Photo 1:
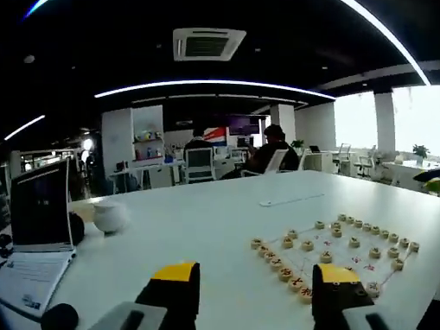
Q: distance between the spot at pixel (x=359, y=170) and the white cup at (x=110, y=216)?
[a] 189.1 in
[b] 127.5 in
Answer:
[a] 189.1 in
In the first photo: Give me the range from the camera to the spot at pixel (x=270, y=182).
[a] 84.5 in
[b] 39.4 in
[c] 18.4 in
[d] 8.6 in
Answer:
[b] 39.4 in
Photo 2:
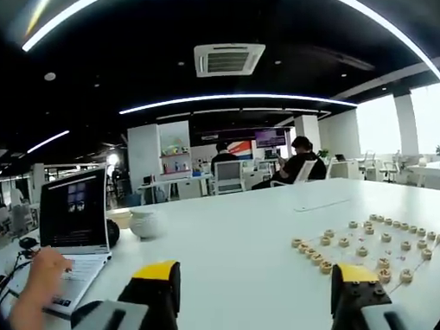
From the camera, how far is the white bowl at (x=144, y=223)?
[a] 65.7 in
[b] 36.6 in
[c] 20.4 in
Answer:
[c] 20.4 in
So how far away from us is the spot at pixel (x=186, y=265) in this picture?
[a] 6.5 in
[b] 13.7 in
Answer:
[b] 13.7 in
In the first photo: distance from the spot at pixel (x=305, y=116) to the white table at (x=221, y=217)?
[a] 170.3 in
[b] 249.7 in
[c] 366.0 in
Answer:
[b] 249.7 in
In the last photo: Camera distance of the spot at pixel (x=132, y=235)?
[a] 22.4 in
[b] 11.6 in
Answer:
[a] 22.4 in
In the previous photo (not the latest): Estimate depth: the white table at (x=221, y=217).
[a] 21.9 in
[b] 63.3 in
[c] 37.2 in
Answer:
[a] 21.9 in
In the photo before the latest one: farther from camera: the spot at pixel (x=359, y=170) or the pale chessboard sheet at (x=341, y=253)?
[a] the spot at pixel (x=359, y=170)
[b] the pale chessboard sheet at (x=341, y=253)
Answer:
[a] the spot at pixel (x=359, y=170)
